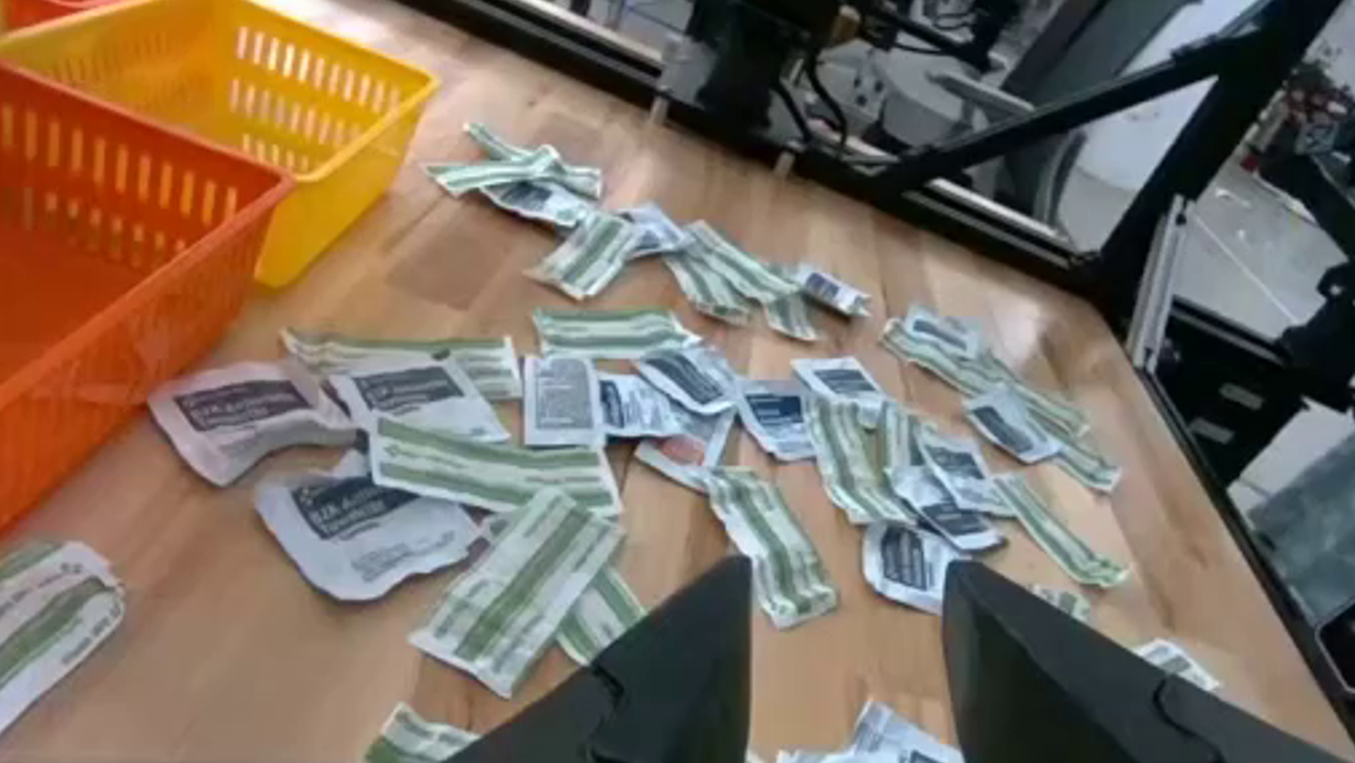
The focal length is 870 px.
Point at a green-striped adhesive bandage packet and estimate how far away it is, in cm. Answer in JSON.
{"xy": [496, 617], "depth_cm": 27.2}
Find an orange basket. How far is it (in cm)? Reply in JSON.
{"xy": [87, 215], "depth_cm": 30.9}
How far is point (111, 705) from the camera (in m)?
0.209
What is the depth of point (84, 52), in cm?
33.5
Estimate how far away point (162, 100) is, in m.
0.387
